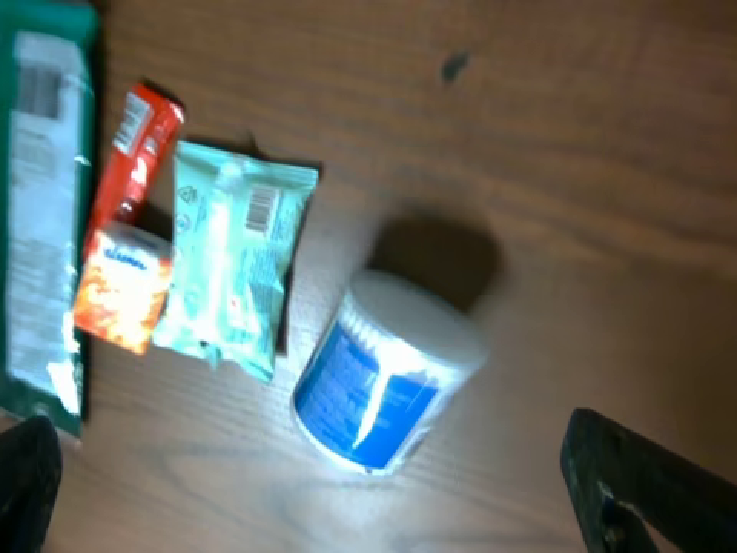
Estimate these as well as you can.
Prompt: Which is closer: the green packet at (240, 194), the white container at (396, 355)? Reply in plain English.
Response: Looking at the green packet at (240, 194) and the white container at (396, 355), the camera sits closer to the white container.

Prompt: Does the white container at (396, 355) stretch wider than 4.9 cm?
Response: Yes.

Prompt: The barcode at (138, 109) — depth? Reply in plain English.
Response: The camera is separated from the barcode at (138, 109) by 11.8 in.

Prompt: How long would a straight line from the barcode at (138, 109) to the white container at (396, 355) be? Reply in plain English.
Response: Taking depth into account, the barcode at (138, 109) and the white container at (396, 355) are 8.2 in apart.

